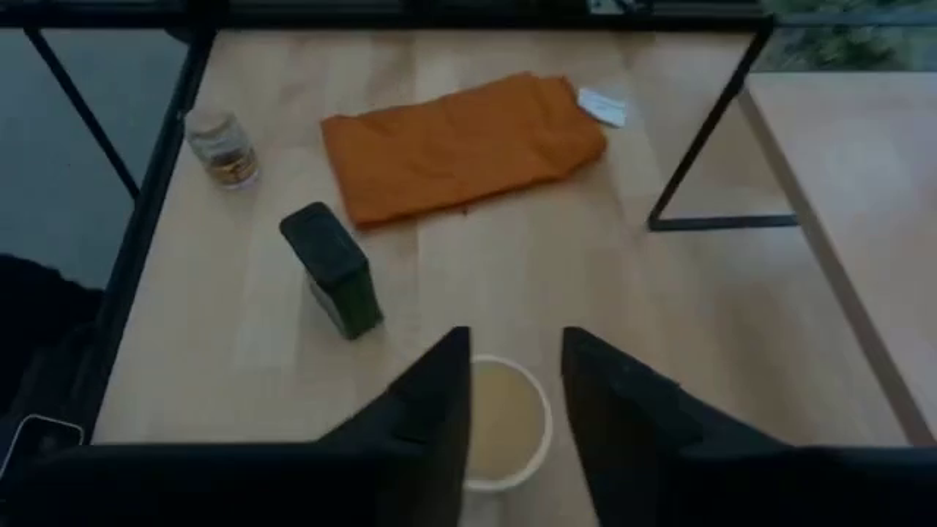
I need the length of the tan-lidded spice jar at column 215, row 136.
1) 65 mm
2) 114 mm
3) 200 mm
1) 65 mm
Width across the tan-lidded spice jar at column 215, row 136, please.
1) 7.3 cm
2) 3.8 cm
2) 3.8 cm
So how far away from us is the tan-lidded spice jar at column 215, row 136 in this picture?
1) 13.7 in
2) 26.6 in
1) 13.7 in
